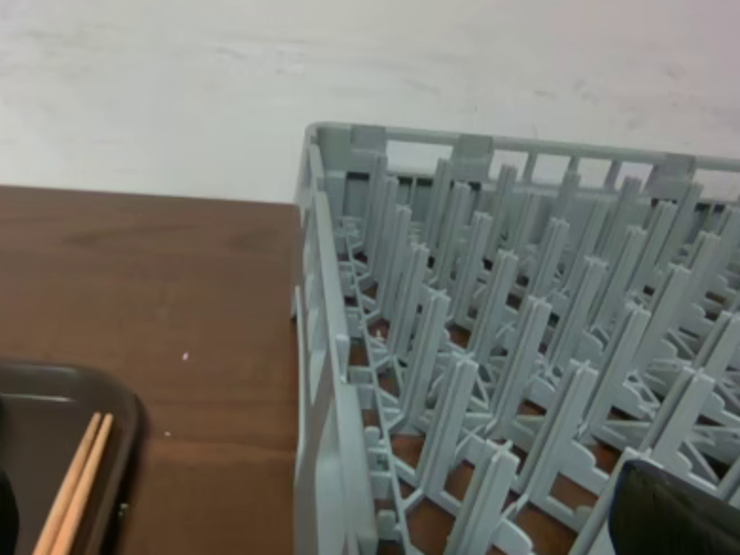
Which of the wooden chopstick seen at (42, 554) and the brown serving tray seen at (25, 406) sits nearer to my fingertips?
Answer: wooden chopstick
